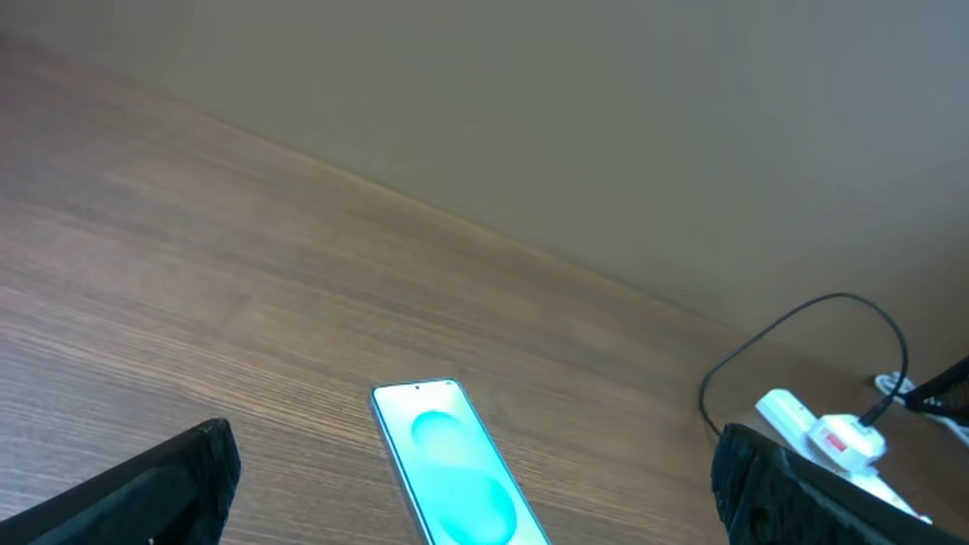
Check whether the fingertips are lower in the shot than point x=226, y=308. yes
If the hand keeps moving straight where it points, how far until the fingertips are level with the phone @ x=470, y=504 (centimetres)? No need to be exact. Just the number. 12
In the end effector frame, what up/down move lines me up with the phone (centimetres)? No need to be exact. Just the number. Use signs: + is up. -17
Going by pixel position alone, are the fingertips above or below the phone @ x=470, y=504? above
